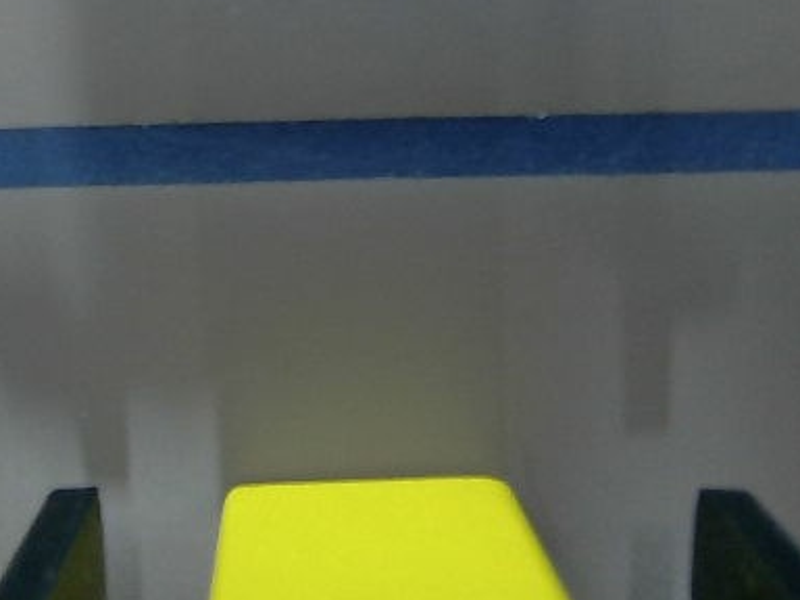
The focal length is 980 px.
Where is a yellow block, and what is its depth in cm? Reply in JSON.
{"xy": [409, 586], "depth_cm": 13.9}
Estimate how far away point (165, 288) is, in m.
0.171
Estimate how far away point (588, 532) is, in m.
0.180
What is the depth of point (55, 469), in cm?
17.7
